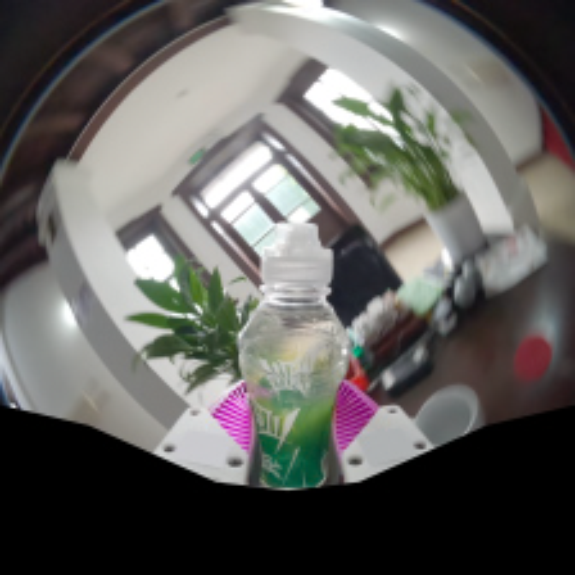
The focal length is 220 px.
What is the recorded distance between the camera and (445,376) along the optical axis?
0.972 feet

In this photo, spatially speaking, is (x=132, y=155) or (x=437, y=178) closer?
(x=437, y=178)

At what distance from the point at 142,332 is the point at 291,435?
4.337ft

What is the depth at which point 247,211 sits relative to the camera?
11.371 feet

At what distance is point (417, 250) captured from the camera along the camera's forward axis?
2.387m

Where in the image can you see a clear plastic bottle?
[291, 360]

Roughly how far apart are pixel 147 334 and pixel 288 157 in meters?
3.231

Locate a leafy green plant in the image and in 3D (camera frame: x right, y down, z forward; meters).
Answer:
(186, 319), at (-0.262, 0.085, 0.525)

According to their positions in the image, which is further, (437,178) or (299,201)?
(299,201)

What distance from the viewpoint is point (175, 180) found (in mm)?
3144

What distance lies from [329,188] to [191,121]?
234.8 centimetres

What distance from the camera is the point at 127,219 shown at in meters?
3.045

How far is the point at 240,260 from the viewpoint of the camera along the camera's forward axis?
11.546 ft

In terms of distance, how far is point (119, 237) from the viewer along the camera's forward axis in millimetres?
2777

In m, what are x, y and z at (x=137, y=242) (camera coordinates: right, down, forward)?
(-2.573, -0.741, 3.119)

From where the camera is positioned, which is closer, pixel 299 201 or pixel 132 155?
pixel 132 155

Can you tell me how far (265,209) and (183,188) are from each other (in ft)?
4.749

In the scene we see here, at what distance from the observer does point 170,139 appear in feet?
7.775

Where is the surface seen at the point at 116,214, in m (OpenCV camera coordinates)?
(-2.854, -1.192, 2.732)
